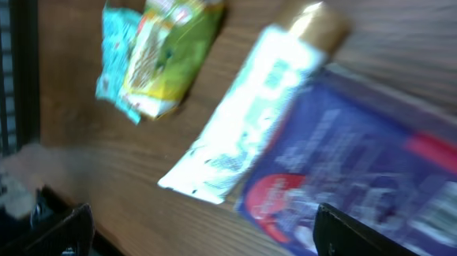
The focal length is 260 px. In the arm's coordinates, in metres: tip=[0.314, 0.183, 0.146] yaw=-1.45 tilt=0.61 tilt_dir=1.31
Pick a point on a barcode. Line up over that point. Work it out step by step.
Barcode: at (435, 223)
Spot straight below the gripper: (282, 148)
Offset right in the picture ≈ 0.084 m
Offset up in the picture ≈ -0.026 m
Picture right, in the arm's axes = (cos(yaw), sin(yaw)) = (cos(-1.45), sin(-1.45)) = (0.121, -0.993)
Picture up, in the arm's axes = (-sin(yaw), cos(yaw)) = (0.993, 0.121)
Move = offset right * picture right + offset up * picture up = 0.084 * (0.121, -0.993) + (-0.026) * (0.993, 0.121) = (-0.016, -0.087) m
New position = tip + move = (0.314, 0.183) + (-0.016, -0.087) = (0.298, 0.096) m
Distance to move = sqrt((-0.016)^2 + (-0.087)^2) = 0.088 m
Lined up already (within 0.02 m)? 0.088 >= 0.02, so no
